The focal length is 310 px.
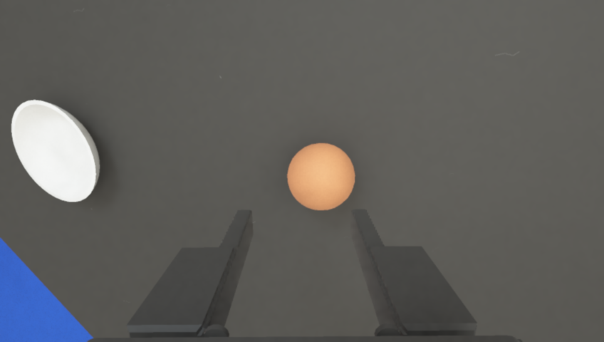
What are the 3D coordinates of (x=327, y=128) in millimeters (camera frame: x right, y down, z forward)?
(16, -26, 196)

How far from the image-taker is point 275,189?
22.4 centimetres

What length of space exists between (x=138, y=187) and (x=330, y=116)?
6.94 inches

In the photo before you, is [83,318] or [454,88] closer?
[454,88]

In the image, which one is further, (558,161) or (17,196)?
(17,196)

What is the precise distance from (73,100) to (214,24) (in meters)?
0.145

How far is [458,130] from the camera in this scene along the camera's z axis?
17.4cm

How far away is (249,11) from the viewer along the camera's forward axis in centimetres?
18.5

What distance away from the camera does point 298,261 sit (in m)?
0.240

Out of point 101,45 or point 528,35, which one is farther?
point 101,45

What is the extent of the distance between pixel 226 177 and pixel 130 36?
0.381ft

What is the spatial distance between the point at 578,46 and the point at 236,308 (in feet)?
0.960

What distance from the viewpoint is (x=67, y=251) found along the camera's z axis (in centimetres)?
32.6

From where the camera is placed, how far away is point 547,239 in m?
0.180

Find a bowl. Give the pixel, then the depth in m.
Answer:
(55,150), 0.272 m

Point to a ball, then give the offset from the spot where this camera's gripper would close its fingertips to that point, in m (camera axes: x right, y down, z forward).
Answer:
(320, 177), offset (0.010, -0.019, 0.031)

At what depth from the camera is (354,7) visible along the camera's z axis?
168 mm

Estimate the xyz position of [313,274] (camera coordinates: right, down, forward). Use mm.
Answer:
(9, 79, 240)

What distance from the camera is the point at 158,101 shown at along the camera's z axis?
22.7cm
